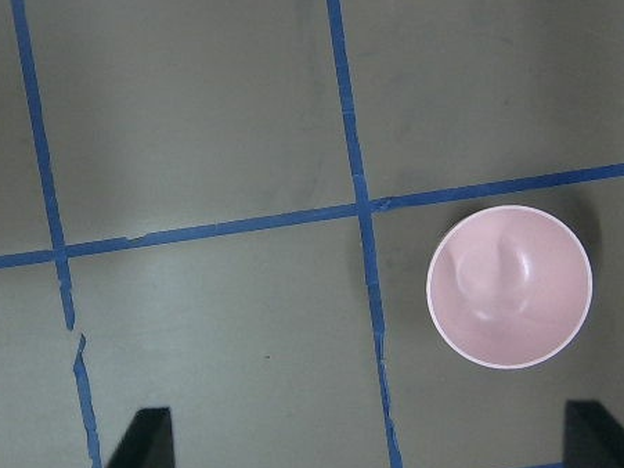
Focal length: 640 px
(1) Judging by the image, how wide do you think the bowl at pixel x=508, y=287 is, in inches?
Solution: about 4.7 in
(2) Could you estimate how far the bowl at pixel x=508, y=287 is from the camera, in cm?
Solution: about 51.3 cm
